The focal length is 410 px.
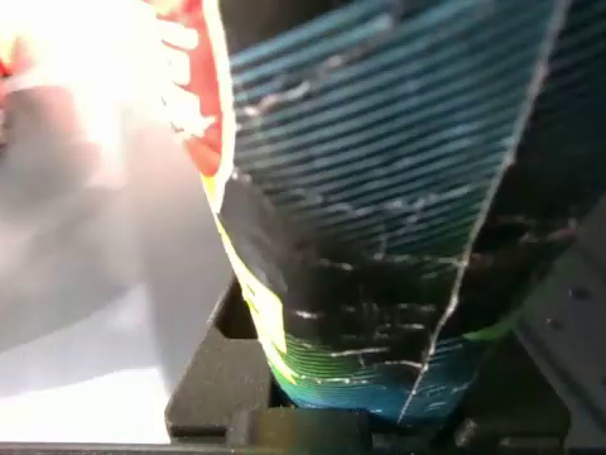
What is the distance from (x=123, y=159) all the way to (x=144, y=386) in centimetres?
16.5

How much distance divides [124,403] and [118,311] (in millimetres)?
49

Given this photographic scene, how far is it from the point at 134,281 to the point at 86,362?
0.045 m

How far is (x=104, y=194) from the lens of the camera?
0.881 feet

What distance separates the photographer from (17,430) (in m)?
0.181

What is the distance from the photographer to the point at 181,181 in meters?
0.268

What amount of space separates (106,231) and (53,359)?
0.077m

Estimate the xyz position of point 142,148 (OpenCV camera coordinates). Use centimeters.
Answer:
(-11.3, -5.6, 29.3)

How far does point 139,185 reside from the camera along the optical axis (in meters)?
0.270

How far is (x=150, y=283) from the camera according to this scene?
22.1 centimetres

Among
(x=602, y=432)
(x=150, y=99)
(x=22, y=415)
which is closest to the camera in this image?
(x=602, y=432)

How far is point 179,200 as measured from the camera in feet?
0.841

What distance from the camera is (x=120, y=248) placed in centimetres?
23.8

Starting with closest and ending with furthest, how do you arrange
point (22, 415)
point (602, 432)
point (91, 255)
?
point (602, 432), point (22, 415), point (91, 255)

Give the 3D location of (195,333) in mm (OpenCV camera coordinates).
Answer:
(-52, 51, 200)

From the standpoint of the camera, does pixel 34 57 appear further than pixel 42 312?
Yes

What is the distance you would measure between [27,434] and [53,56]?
351 mm

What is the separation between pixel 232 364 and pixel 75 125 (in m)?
0.305

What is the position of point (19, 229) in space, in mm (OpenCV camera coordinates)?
(-175, 1, 257)

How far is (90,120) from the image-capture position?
0.322 m

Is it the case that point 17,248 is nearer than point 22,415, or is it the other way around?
point 22,415

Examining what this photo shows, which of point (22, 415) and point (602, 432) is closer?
point (602, 432)

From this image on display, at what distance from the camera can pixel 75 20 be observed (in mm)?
444
